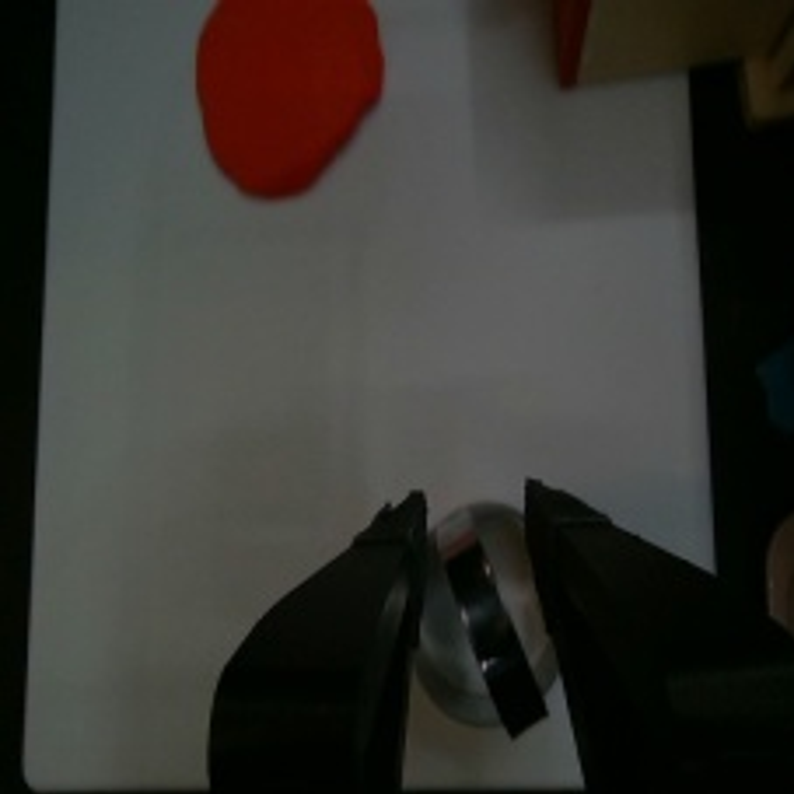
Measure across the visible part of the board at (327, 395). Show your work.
Actual size: about 27.8 cm
Endpoints: (40, 395), (704, 395)
Size in the image = 704 - 40 = 664 px
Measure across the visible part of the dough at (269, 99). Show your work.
Actual size: about 7.5 cm
Endpoints: (201, 99), (376, 99)
Size in the image = 376 - 201 = 175 px
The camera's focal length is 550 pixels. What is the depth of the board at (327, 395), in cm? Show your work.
Distance = focal length * actual size / size in the image = 550 * 27.8 / 664 = 23.0 cm
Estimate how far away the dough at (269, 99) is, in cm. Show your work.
Distance = focal length * actual size / size in the image = 550 * 7.5 / 175 = 23.6 cm
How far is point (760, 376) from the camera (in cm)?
22.2
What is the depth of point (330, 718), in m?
0.071
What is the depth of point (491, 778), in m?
0.213
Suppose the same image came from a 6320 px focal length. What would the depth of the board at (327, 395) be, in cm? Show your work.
Distance = focal length * actual size / size in the image = 6320 * 27.8 / 664 = 264.6 cm
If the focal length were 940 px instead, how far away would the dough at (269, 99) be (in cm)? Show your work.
Distance = focal length * actual size / size in the image = 940 * 7.5 / 175 = 40.3 cm
